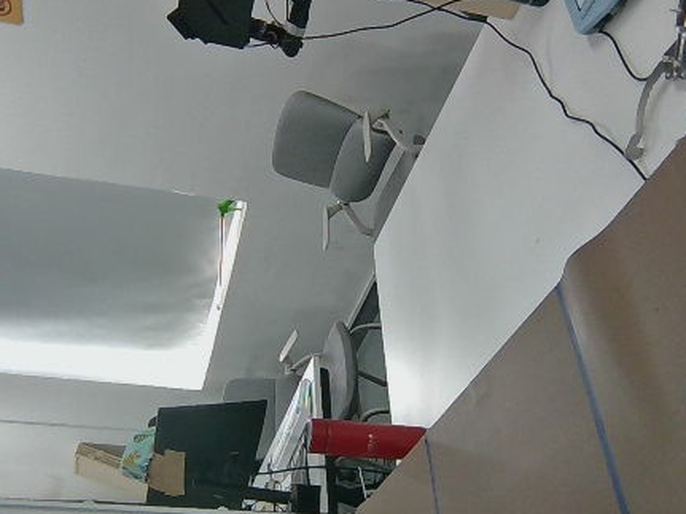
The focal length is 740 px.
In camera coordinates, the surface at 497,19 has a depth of 51.6 in.
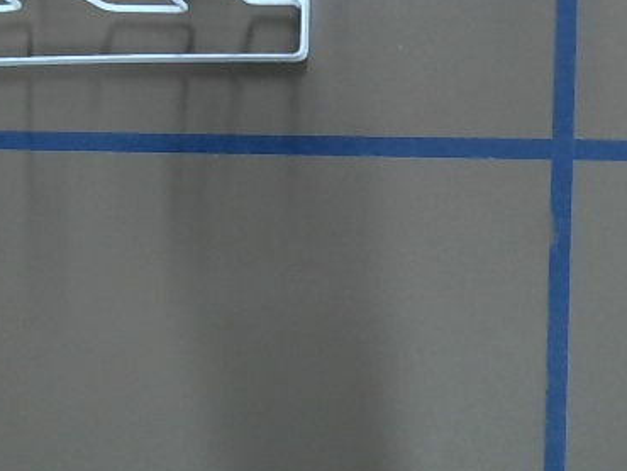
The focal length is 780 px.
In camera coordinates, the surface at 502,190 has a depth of 14.6 in.
